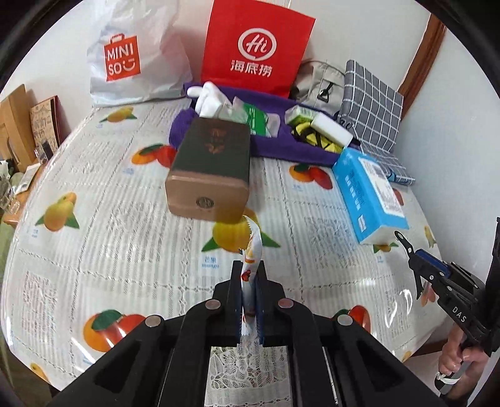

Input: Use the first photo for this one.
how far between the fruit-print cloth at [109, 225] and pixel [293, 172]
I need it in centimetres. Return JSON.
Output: {"result_cm": 27.2}
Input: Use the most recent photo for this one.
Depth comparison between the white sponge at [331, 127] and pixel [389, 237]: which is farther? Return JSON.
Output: {"result": "white sponge at [331, 127]"}
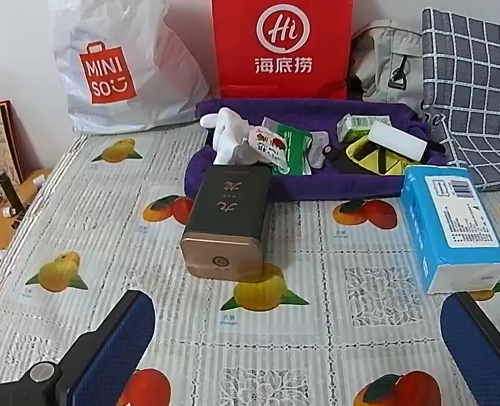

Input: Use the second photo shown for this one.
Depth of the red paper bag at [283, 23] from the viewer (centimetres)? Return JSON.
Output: {"result_cm": 53.6}
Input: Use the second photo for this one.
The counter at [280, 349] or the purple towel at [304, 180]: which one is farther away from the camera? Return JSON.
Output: {"result": "purple towel"}
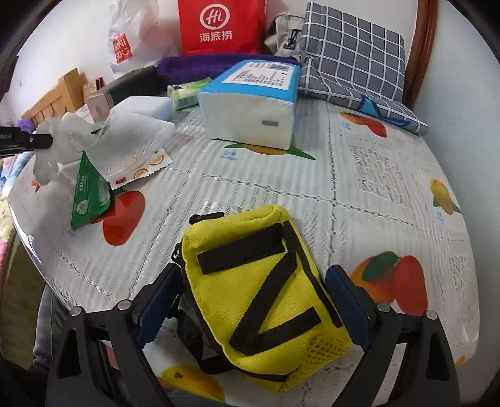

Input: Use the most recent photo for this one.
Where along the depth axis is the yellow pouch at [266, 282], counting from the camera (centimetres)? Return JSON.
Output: {"result_cm": 9.8}
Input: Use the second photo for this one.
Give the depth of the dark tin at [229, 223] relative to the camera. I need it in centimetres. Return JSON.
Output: {"result_cm": 36.6}
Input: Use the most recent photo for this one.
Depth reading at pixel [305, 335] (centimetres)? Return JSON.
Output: {"result_cm": 8.0}
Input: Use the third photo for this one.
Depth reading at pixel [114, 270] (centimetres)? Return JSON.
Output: {"result_cm": 10.9}
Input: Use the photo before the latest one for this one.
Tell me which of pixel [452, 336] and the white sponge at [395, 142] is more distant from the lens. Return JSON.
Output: {"result": "white sponge at [395, 142]"}
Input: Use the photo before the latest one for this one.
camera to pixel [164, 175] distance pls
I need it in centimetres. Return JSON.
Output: {"result_cm": 52.7}
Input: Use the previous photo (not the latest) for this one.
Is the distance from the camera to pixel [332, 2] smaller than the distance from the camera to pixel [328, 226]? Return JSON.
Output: {"result": false}
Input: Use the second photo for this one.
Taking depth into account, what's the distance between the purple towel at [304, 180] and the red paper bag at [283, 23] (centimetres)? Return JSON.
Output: {"result_cm": 27.3}
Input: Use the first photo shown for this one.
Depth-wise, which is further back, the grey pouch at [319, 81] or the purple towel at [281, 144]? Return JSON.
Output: {"result": "grey pouch"}
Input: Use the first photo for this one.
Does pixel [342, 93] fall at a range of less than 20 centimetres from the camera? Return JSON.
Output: {"result": false}
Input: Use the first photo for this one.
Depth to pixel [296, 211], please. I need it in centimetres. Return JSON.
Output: {"result_cm": 25.5}
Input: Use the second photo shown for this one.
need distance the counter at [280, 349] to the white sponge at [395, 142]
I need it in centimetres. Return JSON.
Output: {"result_cm": 31.2}
